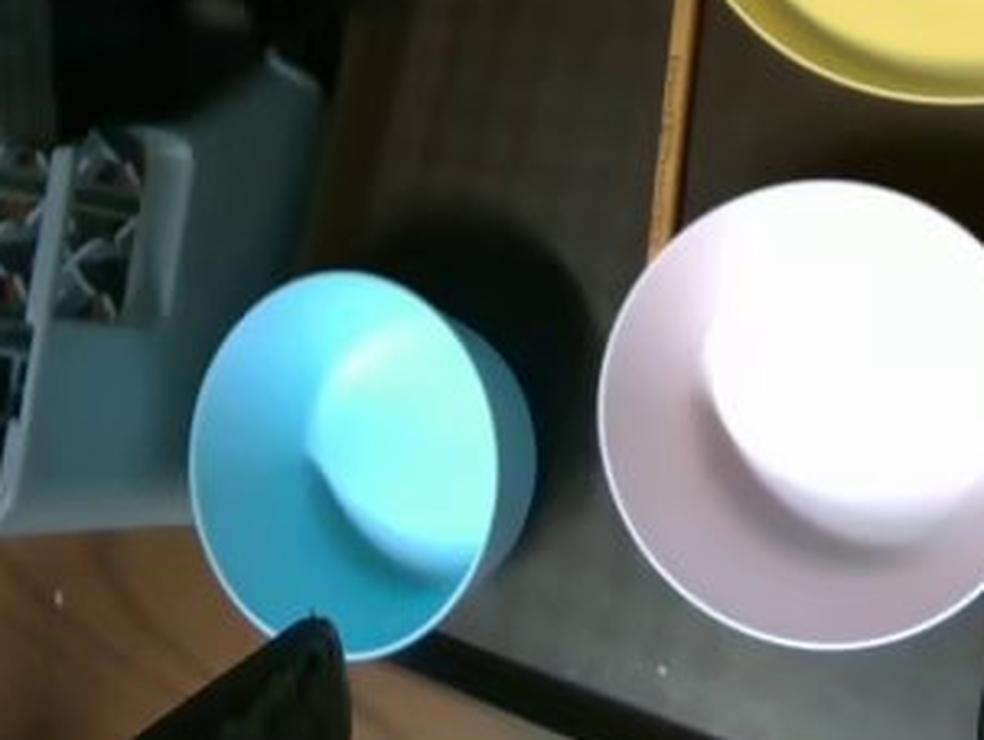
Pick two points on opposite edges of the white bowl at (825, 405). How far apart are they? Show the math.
Actual size ≈ 12.0 cm
Opposite edges: (829, 184), (829, 647)
Size in pixels = 647 − 184 = 463 px
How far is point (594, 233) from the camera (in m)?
0.35
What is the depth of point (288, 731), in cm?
9.1
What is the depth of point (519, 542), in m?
0.35
